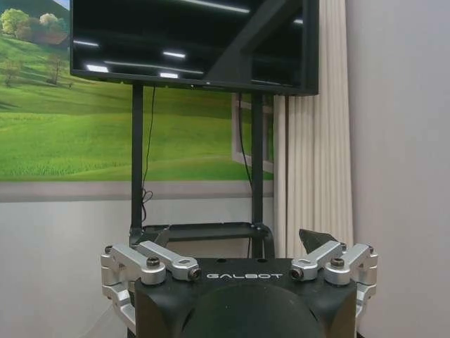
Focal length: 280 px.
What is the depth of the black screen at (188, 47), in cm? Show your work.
Real size ≈ 94.7 cm
Opposite edges: (69, 47), (318, 47)
Size in the image = 318 - 69 = 249 px
Depth = focal length × real size / size in the image = 280 × 94.7 / 249 = 106.5 cm
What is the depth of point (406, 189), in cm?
103.2
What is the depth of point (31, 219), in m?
1.127
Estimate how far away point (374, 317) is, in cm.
118.6
